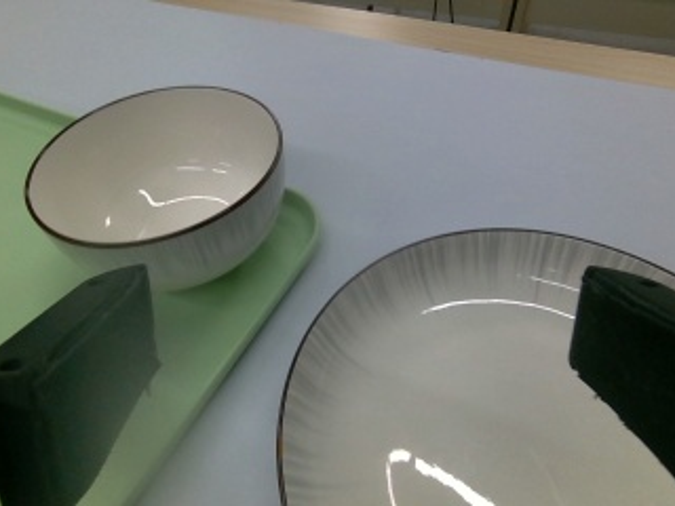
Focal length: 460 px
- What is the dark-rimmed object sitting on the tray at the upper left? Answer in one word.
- Bowl
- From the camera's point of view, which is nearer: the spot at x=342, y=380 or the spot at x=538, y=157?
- the spot at x=342, y=380
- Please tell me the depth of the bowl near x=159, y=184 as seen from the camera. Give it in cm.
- 25.5 cm
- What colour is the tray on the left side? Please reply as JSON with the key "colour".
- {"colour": "green"}
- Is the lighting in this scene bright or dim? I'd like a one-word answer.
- Dim
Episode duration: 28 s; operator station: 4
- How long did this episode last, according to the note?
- The episode lasted 28 seconds.
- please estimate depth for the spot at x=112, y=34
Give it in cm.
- 44.7 cm
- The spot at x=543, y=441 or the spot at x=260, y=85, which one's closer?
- the spot at x=543, y=441
